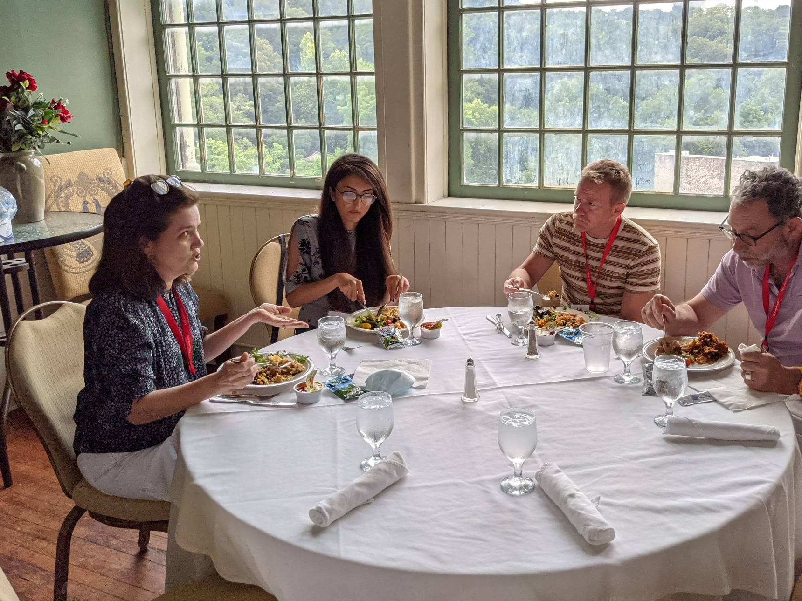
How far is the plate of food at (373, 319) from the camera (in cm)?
215.8
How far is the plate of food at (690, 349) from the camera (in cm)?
188.9
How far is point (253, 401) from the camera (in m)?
1.65
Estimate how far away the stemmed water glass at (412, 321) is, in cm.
200.2
